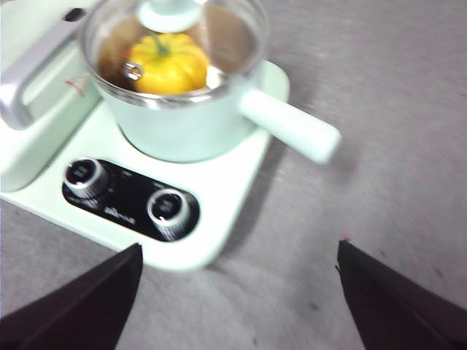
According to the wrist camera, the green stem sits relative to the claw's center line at 2.6 inches up.
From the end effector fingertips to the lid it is 10.5 inches.
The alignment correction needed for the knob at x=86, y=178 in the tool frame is 5.2 inches to the left and 1.4 inches down.
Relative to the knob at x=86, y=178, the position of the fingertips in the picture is lower.
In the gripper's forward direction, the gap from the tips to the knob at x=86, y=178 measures 6.4 inches.
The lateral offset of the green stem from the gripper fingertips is 2.9 inches to the left.
